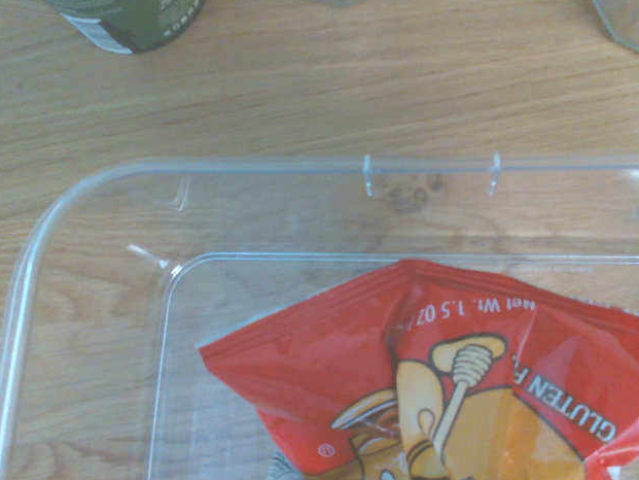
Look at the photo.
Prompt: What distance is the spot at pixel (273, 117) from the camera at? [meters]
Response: In camera coordinates, the spot at pixel (273, 117) has a depth of 0.291 m.

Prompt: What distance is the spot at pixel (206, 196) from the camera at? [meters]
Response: In camera coordinates, the spot at pixel (206, 196) has a depth of 0.287 m.

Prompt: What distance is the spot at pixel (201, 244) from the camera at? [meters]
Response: In camera coordinates, the spot at pixel (201, 244) has a depth of 0.282 m.

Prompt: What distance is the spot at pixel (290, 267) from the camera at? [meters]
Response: In camera coordinates, the spot at pixel (290, 267) has a depth of 0.274 m.

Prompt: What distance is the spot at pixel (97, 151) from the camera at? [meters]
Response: In camera coordinates, the spot at pixel (97, 151) has a depth of 0.299 m.

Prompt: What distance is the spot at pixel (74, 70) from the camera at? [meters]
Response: In camera coordinates, the spot at pixel (74, 70) has a depth of 0.310 m.

